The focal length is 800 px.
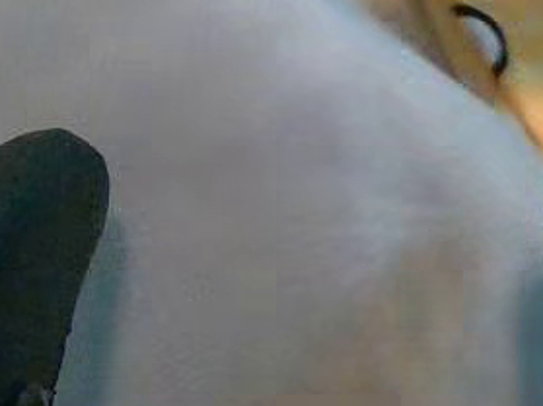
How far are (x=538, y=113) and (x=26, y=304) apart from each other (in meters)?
0.283

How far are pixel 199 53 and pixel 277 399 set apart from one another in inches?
2.24

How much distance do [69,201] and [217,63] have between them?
4.7 cm

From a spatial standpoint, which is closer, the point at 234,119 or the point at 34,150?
the point at 34,150

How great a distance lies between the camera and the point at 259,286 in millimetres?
119

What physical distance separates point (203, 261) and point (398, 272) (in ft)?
0.097

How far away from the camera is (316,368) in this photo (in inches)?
4.60

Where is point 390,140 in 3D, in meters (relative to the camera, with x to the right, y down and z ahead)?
(0.019, -0.010, 0.128)

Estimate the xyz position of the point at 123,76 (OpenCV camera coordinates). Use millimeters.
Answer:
(-25, -21, 132)

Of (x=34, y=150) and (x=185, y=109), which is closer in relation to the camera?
(x=34, y=150)

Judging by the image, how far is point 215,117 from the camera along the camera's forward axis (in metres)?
0.128

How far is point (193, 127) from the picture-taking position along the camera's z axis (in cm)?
12.8

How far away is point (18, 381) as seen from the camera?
0.076 metres

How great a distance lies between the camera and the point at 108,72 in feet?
0.435

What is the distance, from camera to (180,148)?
127mm

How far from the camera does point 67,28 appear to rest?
0.139 m

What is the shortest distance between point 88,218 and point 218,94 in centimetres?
3.9

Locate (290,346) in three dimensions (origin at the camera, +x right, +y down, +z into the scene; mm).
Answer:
(3, 21, 117)

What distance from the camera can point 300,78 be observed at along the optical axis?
0.130 metres
